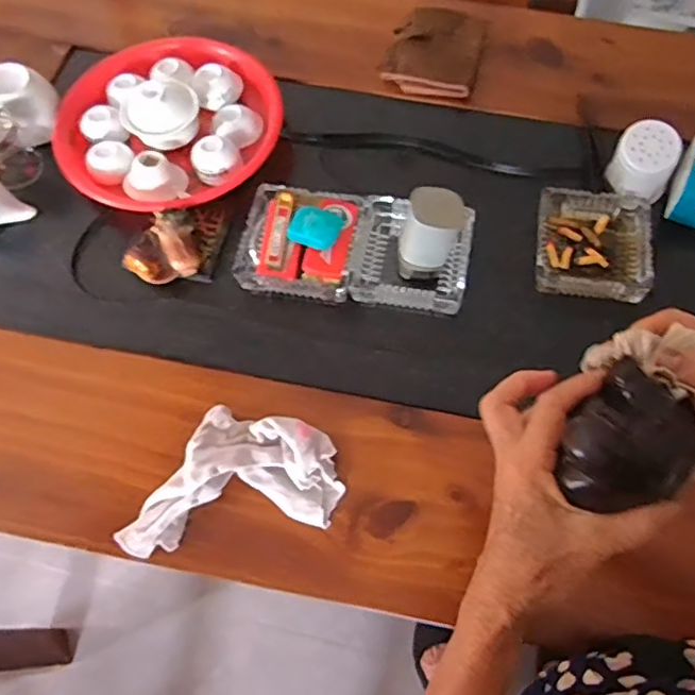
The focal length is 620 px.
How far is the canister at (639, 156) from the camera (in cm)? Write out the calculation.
Endpoints: (662, 120), (627, 195)
True size ≈ 9.3 cm
Apparent size = sqrt((662 - 627)^2 + (195 - 120)^2) = 83 px
Distance from the camera = focal length * true size / apparent size = 620 * 9.3 / 83 = 69.5 cm
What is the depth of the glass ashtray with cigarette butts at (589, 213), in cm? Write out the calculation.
Endpoints: (535, 246), (653, 246)
True size ≈ 13.0 cm
Apparent size = 653 - 535 = 118 px
Distance from the camera = focal length * true size / apparent size = 620 * 13.0 / 118 = 68.3 cm
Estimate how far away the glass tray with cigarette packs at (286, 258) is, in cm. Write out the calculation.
Endpoints: (241, 233), (351, 248)
True size ≈ 12.0 cm
Apparent size = sqrt((351 - 241)^2 + (248 - 233)^2) = 111 px
Distance from the camera = focal length * true size / apparent size = 620 * 12.0 / 111 = 67.0 cm
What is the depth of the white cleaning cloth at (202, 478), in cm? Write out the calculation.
Endpoints: (114, 534), (344, 495)
True size ≈ 21.3 cm
Apparent size = sqrt((344 - 114)^2 + (534 - 495)^2) = 233 px
Distance from the camera = focal length * true size / apparent size = 620 * 21.3 / 233 = 56.7 cm
